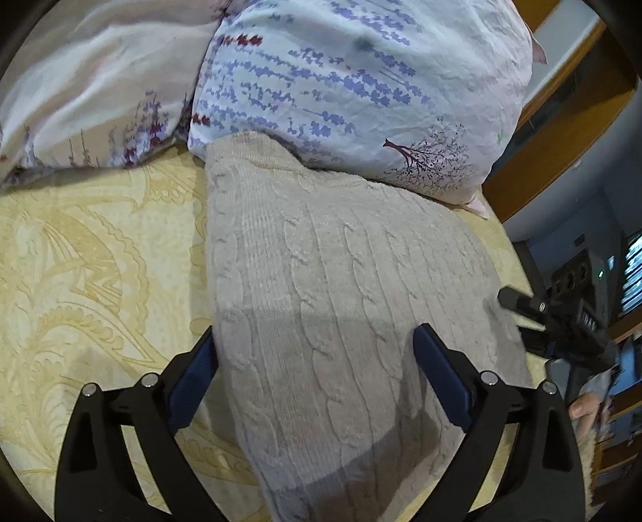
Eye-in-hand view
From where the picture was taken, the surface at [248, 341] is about 9 cm away.
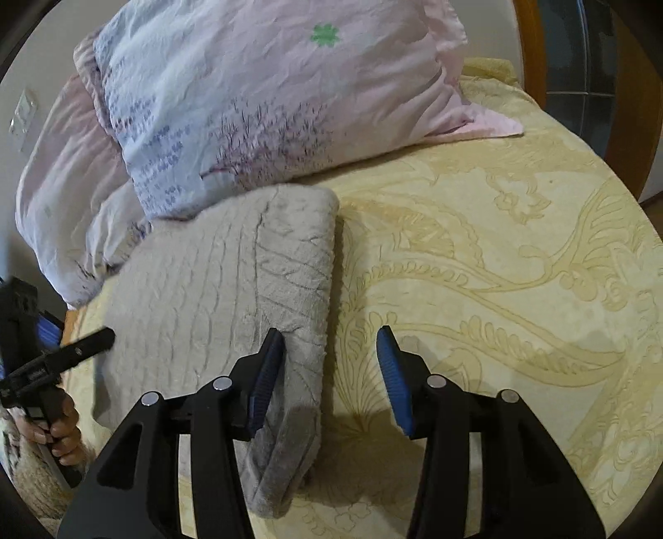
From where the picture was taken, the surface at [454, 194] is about 17 cm away.
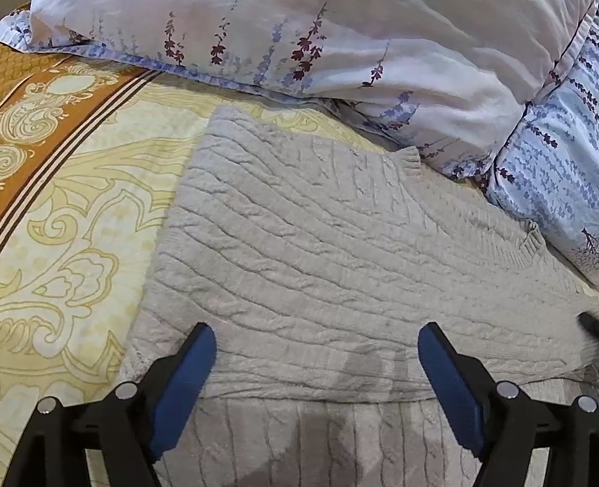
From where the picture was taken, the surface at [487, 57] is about 20 cm away.
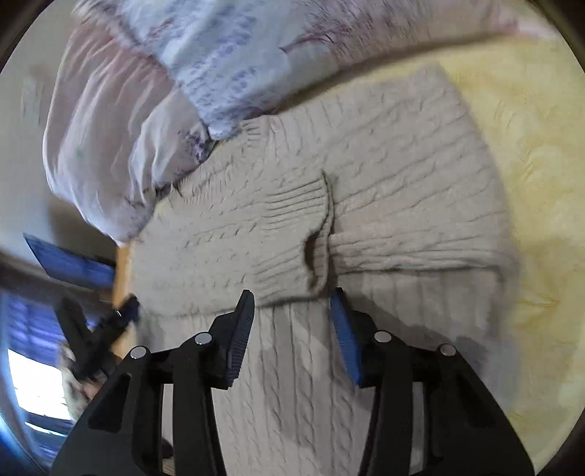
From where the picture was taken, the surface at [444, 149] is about 9 cm away.
